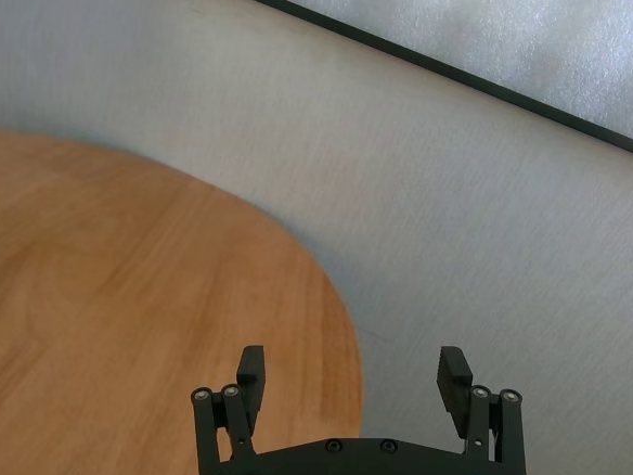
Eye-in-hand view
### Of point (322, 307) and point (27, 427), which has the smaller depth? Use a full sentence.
Depth-wise, of point (322, 307) and point (27, 427), the nearer is point (27, 427).

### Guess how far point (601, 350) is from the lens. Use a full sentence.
Looking through the camera, point (601, 350) is about 53.5 cm away.

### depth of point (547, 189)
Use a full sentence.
The range from the camera to point (547, 189) is 48.2 cm.

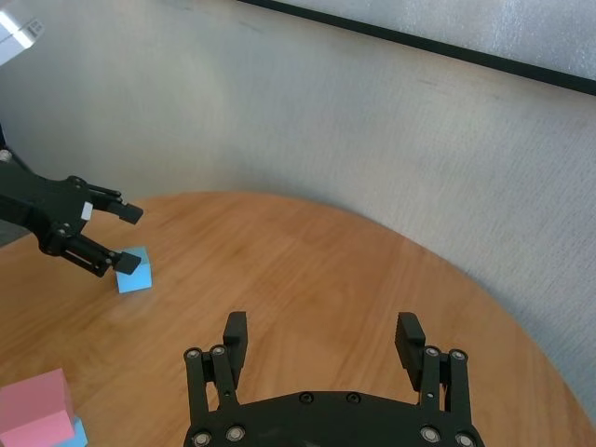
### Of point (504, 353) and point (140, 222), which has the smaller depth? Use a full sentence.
Depth-wise, of point (504, 353) and point (140, 222), the nearer is point (504, 353).

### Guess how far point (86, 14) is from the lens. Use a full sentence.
Looking through the camera, point (86, 14) is about 92.2 cm away.

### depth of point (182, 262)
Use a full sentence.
The range from the camera to point (182, 262) is 40.8 cm.

